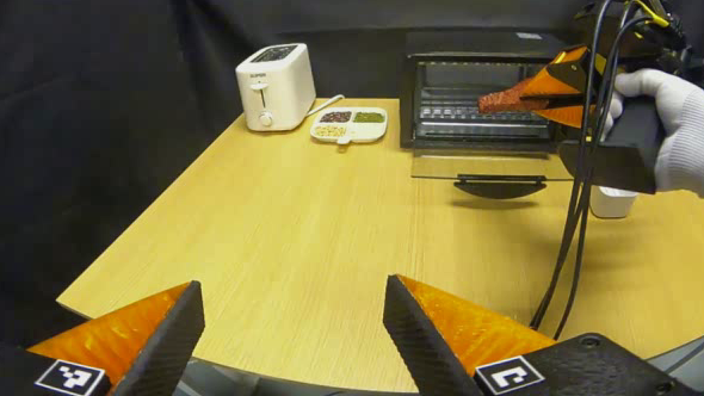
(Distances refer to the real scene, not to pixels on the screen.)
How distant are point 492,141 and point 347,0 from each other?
21.56 inches

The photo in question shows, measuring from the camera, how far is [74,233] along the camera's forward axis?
75.1 centimetres

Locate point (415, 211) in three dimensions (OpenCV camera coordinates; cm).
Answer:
(9.1, 2.4, 54.3)

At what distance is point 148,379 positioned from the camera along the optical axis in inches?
3.36

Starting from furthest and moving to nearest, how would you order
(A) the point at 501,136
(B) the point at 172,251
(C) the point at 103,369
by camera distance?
(A) the point at 501,136, (B) the point at 172,251, (C) the point at 103,369

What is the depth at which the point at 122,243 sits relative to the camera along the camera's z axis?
0.482m

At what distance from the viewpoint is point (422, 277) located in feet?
1.435

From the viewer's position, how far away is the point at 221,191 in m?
0.602

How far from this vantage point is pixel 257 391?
105.2 cm

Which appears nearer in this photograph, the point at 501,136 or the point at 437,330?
the point at 437,330

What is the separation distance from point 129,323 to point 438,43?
68.8 centimetres

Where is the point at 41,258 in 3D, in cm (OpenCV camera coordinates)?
(-71.7, 21.0, 67.9)

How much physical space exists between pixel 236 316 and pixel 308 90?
624 millimetres

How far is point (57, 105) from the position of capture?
620mm

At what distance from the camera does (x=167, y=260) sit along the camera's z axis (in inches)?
18.13

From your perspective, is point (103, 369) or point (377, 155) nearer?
point (103, 369)

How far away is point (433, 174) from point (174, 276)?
428mm

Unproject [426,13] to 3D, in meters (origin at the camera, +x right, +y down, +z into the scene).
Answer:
(0.205, -0.513, 0.844)

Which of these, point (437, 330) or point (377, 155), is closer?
point (437, 330)

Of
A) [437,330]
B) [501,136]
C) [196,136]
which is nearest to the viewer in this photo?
[437,330]

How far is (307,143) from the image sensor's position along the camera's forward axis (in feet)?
2.408

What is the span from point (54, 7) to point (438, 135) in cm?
84.6

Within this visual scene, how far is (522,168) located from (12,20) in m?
1.024
